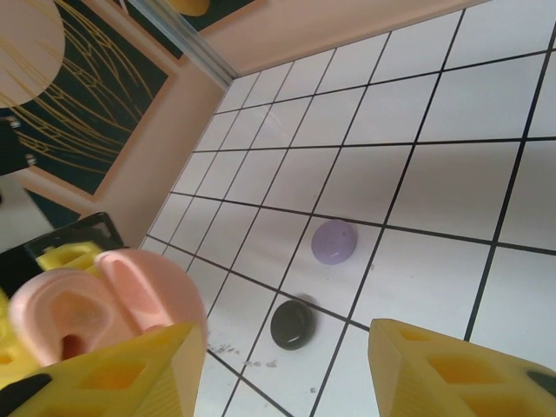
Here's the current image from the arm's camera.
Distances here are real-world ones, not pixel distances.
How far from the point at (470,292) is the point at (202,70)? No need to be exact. ~75 centimeters.
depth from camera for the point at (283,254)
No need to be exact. ~42 centimeters.
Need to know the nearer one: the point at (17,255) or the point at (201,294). The point at (17,255).
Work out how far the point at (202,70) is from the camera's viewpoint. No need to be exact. ~81 centimeters.
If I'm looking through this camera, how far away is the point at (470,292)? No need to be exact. ~27 centimeters.
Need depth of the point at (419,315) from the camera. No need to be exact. ~28 centimeters.
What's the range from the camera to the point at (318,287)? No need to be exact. ~36 centimeters.
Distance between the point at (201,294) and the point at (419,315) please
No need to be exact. ~30 centimeters.
